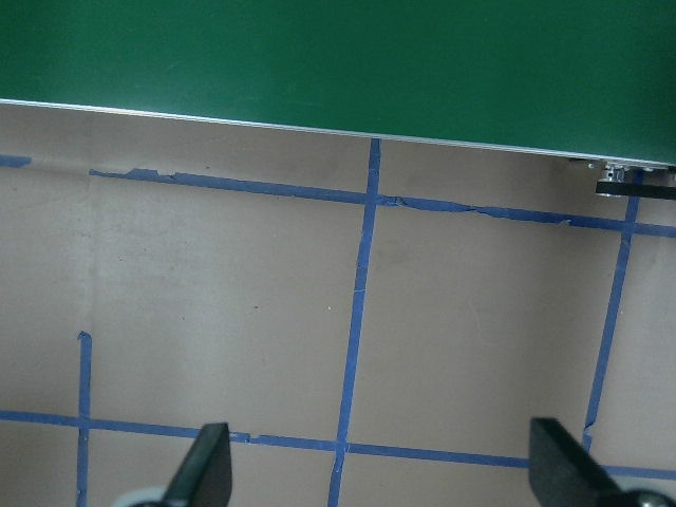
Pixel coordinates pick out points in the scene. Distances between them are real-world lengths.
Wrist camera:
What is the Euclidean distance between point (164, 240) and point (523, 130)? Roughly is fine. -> 0.32m
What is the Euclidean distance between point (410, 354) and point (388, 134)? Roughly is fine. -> 0.21m
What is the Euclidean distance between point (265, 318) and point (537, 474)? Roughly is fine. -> 0.34m
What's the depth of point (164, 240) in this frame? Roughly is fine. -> 0.44m
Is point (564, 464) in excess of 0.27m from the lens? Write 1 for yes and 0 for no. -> 0
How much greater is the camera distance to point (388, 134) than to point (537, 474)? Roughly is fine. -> 0.22m
